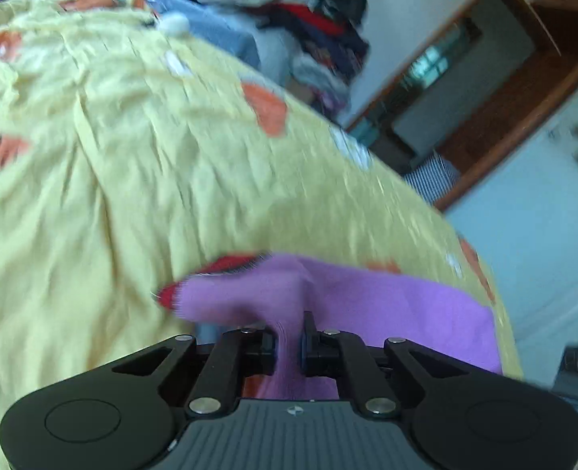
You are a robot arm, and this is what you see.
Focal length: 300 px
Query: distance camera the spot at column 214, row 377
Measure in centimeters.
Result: The camera is 7.0 centimeters from the spot at column 214, row 377.
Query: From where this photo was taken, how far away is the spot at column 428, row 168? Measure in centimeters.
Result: Approximately 167.9 centimeters.
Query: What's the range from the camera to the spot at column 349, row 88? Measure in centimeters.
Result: Somewhere near 176.3 centimeters.
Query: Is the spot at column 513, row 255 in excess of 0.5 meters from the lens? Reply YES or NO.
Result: YES
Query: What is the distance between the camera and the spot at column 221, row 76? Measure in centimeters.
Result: 38.7 centimeters.
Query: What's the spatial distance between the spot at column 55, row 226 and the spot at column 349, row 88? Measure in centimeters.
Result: roughly 195.5 centimeters
